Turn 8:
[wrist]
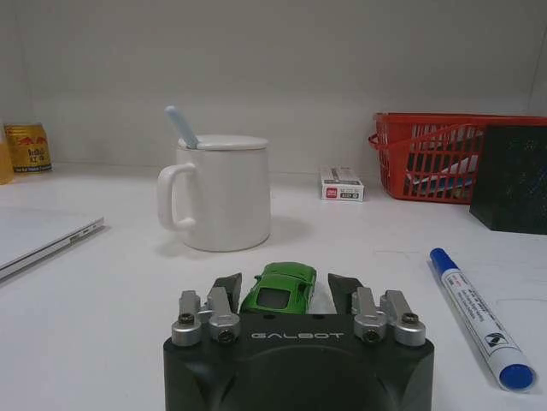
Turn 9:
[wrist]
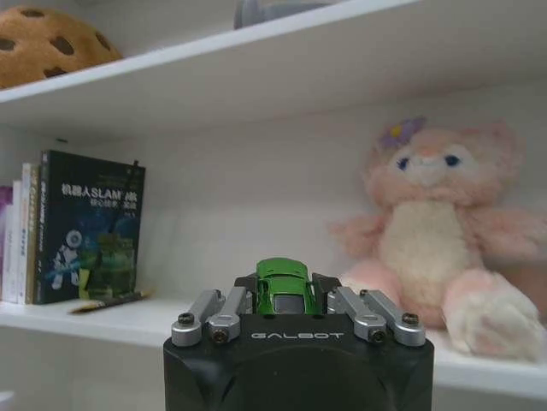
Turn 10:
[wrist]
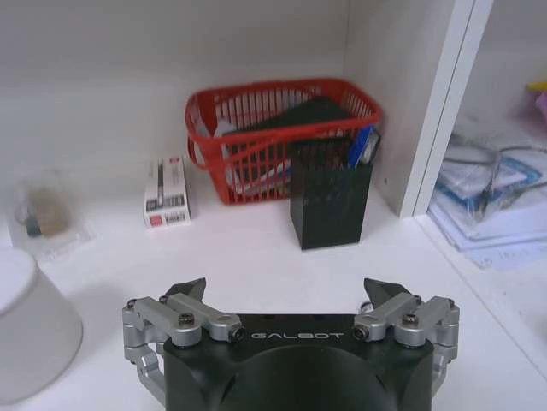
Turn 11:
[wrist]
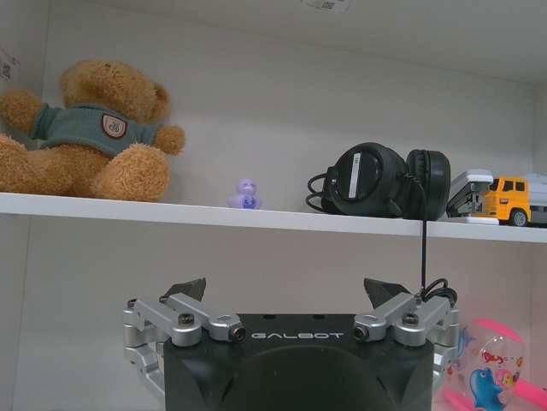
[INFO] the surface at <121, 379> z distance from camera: 54.0 cm
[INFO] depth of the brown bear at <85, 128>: 41.1 cm
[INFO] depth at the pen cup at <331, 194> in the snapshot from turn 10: 34.7 cm
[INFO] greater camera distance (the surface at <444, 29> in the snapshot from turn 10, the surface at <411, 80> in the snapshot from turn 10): the surface at <411, 80> in the snapshot from turn 10
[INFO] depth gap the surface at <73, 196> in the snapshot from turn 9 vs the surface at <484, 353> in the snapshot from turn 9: 30.3 cm
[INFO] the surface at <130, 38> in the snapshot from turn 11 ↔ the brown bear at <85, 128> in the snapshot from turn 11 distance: 22.4 cm
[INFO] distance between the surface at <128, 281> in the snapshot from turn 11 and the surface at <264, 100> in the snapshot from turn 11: 38.5 cm
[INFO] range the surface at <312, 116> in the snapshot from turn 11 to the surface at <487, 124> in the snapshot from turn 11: 38.9 cm
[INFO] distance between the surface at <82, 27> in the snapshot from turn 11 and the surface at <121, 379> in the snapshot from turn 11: 56.8 cm
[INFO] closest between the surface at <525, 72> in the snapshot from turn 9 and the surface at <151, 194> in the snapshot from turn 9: the surface at <525, 72> in the snapshot from turn 9
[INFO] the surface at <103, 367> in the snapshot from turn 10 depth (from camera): 29.0 cm
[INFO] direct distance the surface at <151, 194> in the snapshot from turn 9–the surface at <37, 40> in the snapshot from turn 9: 33.3 cm
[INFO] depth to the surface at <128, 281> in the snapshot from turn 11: 54.5 cm
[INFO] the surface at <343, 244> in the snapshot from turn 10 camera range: 39.1 cm
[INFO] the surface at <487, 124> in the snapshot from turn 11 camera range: 69.9 cm
